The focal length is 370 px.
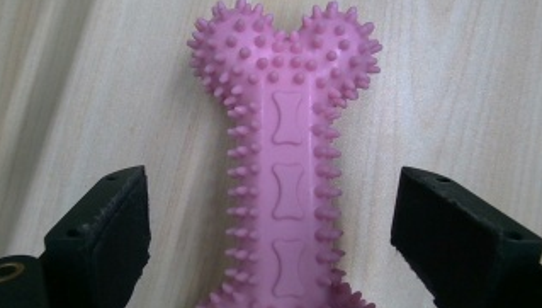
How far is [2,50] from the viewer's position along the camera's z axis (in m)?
0.127

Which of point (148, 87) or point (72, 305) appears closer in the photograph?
point (72, 305)

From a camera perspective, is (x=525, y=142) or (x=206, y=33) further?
(x=525, y=142)

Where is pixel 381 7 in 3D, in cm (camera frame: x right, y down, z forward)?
(4.1, -5.5, 14.5)

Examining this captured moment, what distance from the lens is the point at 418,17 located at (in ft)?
0.478

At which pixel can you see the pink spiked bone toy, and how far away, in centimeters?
[287,174], 10.2 centimeters

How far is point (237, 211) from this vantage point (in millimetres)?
102

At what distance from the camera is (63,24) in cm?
13.1

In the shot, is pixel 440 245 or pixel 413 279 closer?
pixel 440 245

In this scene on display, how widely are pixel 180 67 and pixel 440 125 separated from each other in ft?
0.318

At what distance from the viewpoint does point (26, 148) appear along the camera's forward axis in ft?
0.403

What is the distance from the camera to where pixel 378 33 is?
0.143 meters

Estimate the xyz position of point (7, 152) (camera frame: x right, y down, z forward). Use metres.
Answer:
(-0.093, -0.001, 0.122)

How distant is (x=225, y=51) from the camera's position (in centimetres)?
10.6

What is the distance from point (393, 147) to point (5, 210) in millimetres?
138

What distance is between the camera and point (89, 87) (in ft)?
0.422

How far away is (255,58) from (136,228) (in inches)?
2.25

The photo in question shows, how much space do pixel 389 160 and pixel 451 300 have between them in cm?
6.3
